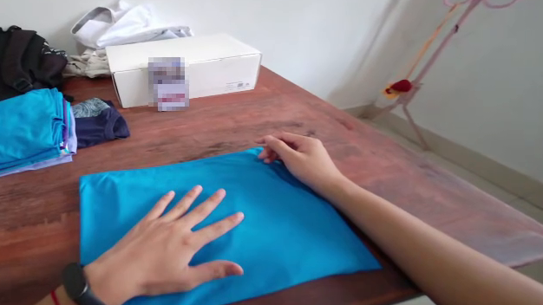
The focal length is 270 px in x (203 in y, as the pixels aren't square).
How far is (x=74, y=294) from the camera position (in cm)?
22.3

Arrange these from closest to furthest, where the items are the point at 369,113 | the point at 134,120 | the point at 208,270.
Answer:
the point at 208,270
the point at 134,120
the point at 369,113

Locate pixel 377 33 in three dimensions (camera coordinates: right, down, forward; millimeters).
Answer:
(464, -719, 1396)

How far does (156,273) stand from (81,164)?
27.0cm

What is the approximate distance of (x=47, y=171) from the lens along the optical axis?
38.0cm

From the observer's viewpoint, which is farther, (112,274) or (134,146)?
(134,146)

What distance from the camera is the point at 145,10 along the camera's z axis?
715mm

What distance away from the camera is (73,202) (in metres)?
0.35

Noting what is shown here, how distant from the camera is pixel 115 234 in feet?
1.06

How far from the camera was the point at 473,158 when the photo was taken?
169.8cm

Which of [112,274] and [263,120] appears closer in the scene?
[112,274]

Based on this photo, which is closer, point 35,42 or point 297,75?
point 35,42

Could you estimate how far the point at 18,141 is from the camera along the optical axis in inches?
13.26

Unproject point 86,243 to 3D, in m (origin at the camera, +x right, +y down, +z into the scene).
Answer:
(-0.224, 0.158, 0.308)

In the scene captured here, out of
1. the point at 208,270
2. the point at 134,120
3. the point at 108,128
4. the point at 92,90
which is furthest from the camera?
the point at 92,90

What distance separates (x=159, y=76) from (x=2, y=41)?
567 millimetres

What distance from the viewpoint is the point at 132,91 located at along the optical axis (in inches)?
19.78

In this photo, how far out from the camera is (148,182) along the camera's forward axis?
1.282 ft

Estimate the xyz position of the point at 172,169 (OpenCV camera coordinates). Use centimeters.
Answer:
(-15.2, 4.2, 42.7)

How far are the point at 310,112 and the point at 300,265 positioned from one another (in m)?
0.39

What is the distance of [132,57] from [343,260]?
56.3 cm

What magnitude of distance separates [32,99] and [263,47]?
1.04 m

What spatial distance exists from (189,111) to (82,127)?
23.8 centimetres
